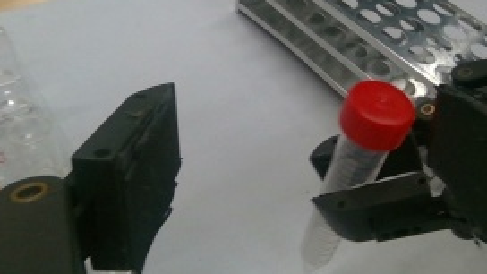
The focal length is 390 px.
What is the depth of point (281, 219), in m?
0.248
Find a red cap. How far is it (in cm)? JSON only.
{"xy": [376, 117], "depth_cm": 11.2}
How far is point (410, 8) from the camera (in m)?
0.300
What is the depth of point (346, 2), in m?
0.297
